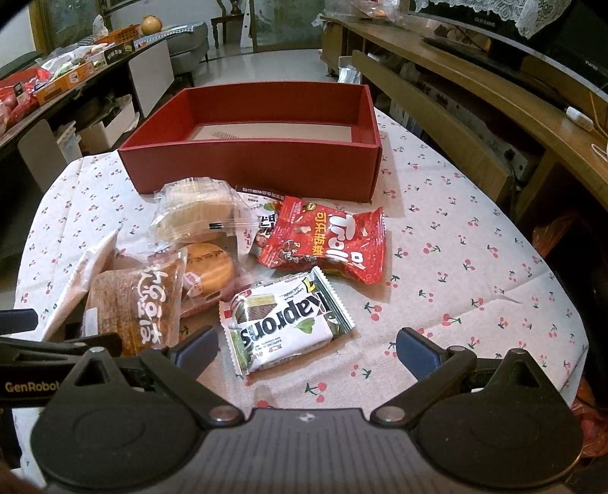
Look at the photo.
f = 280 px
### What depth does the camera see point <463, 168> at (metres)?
0.342 metres

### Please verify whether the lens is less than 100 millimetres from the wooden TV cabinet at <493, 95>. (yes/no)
No

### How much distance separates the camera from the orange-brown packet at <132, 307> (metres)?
0.154 metres

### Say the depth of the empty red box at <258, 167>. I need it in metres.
0.262 metres

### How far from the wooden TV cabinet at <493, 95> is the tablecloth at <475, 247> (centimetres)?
20.0 centimetres

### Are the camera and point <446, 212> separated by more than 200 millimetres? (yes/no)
Yes

